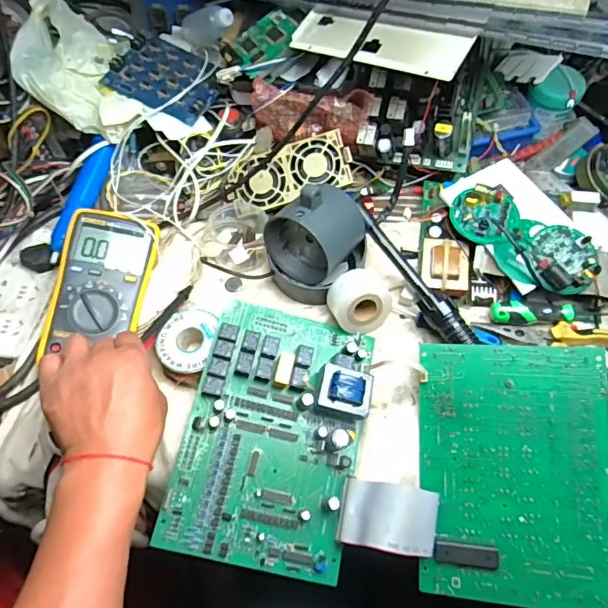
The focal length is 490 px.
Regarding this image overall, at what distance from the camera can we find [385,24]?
0.47m

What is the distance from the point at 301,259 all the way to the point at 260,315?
8.1 cm

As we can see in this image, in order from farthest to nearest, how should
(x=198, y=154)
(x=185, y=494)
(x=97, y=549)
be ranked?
1. (x=198, y=154)
2. (x=185, y=494)
3. (x=97, y=549)

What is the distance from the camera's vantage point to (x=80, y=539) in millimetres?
324

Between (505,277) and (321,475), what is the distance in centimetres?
27.3

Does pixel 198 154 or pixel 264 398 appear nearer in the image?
pixel 264 398

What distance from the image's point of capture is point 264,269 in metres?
0.55

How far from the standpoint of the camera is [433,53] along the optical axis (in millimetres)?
454

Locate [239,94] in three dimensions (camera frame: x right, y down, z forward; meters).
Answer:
(-0.077, -0.250, 0.577)

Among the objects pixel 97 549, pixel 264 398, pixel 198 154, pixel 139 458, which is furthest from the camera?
pixel 198 154

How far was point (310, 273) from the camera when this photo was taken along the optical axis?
0.52 metres

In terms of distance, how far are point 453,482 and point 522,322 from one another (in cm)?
17.6

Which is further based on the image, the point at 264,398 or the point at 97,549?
the point at 264,398

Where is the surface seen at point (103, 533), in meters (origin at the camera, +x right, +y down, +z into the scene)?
(-0.134, 0.154, 0.331)

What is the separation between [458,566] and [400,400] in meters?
0.15

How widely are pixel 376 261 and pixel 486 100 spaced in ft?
0.75

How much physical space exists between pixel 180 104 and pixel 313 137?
0.545 feet

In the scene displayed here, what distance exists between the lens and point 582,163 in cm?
57.7

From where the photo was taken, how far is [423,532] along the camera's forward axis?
0.41 m

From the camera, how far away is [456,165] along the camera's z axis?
0.56 metres

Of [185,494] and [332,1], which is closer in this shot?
[185,494]

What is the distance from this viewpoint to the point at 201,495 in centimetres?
42.3

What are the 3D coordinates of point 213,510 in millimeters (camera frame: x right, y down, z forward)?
(-77, 175, 420)
